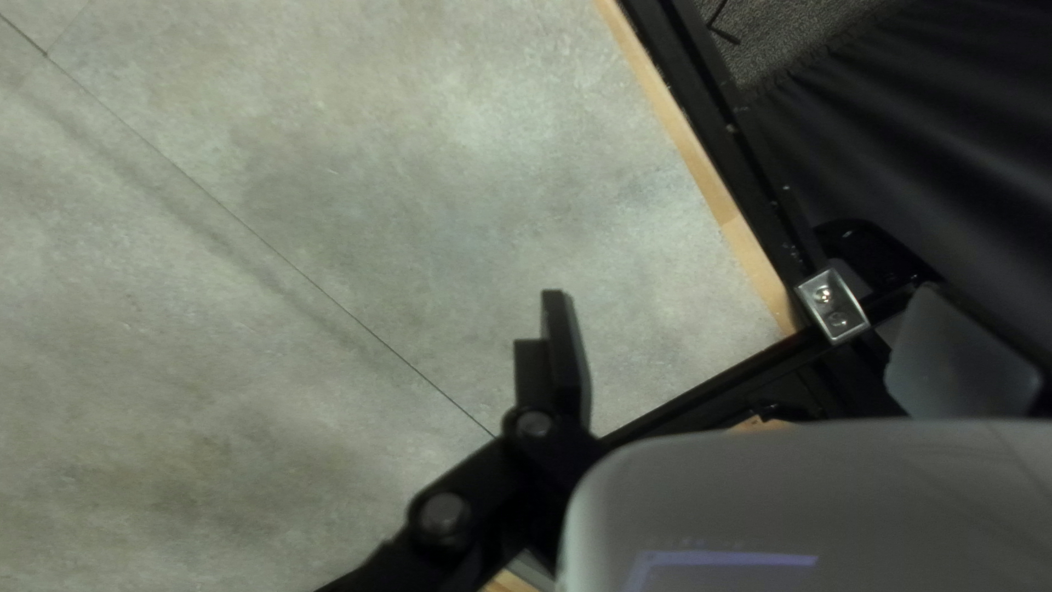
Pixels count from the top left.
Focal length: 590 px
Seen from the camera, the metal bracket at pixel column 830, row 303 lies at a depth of 0.282 m.
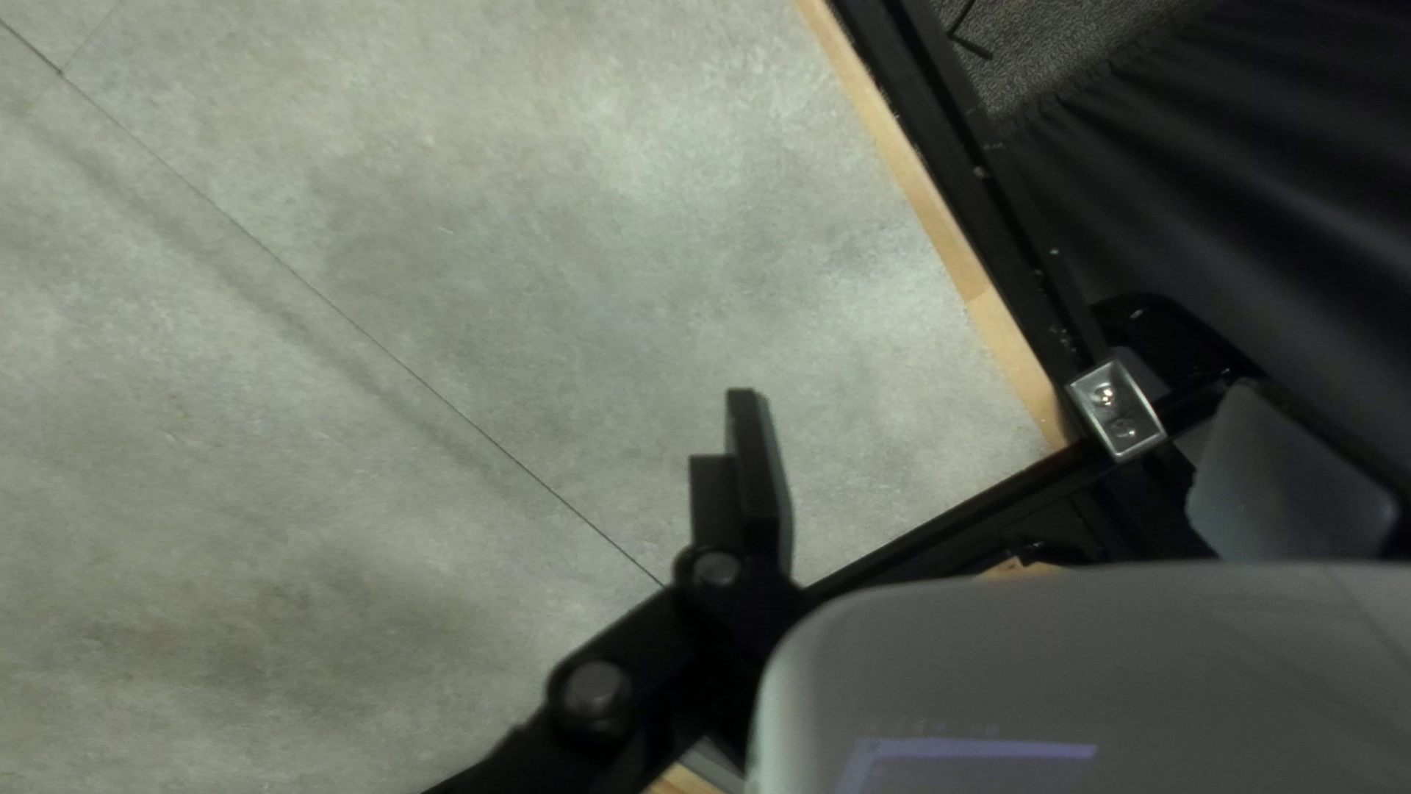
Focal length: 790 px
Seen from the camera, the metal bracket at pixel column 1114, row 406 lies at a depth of 0.282 m.
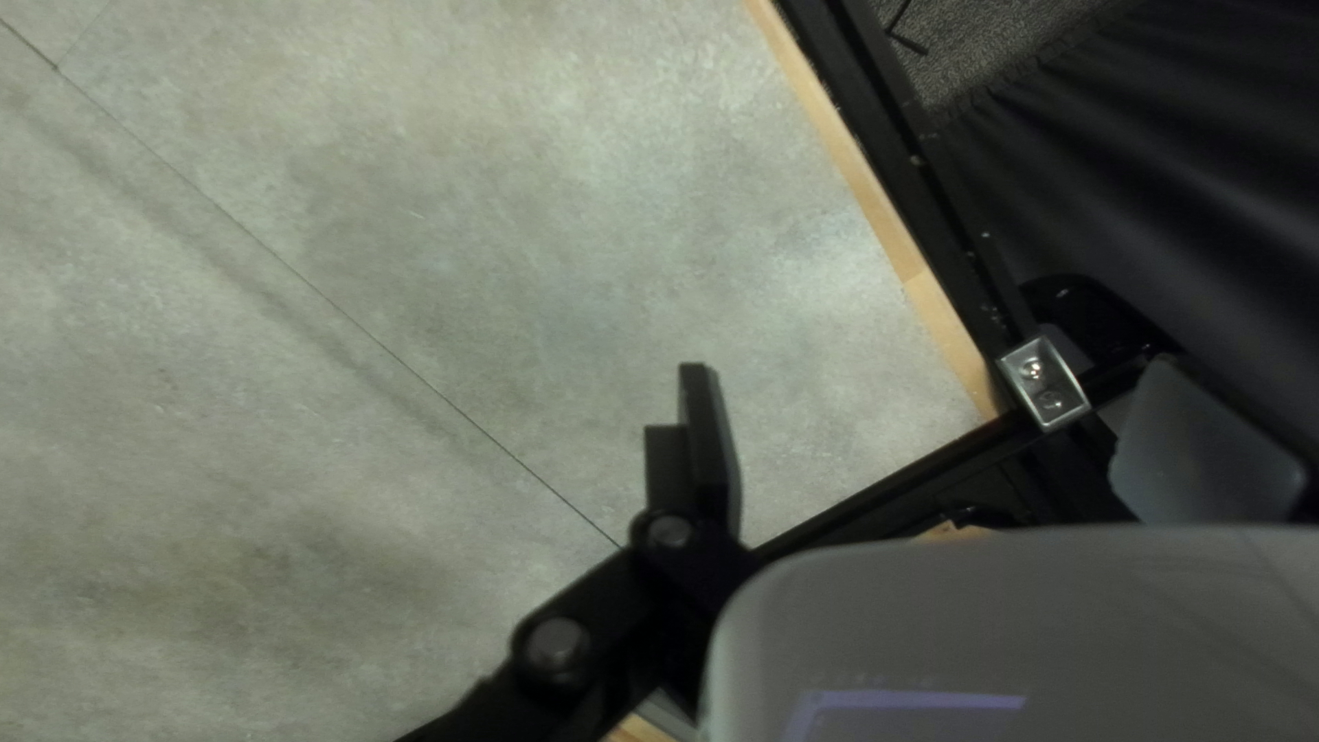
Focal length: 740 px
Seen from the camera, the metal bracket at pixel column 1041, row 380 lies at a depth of 0.282 m.
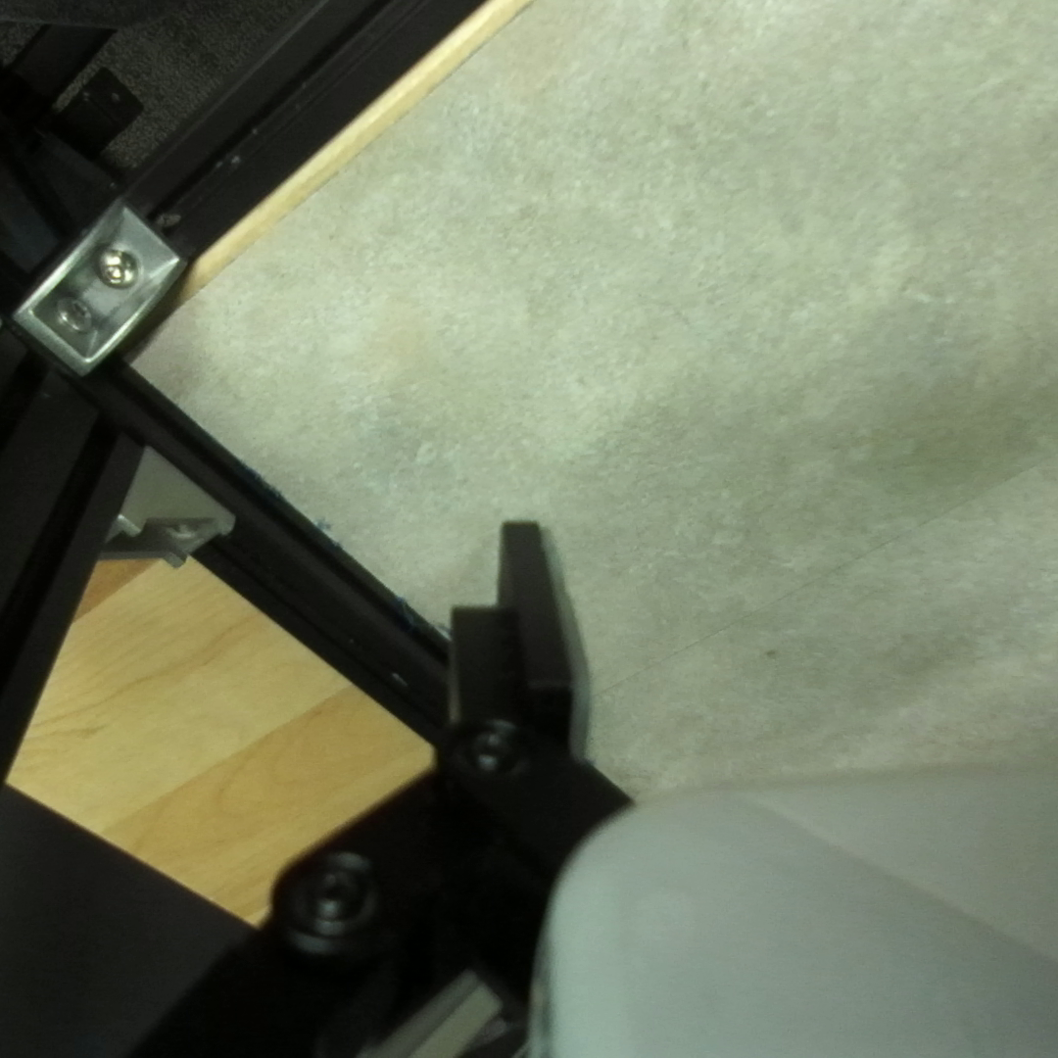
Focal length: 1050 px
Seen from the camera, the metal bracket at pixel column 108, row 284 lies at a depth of 0.230 m.
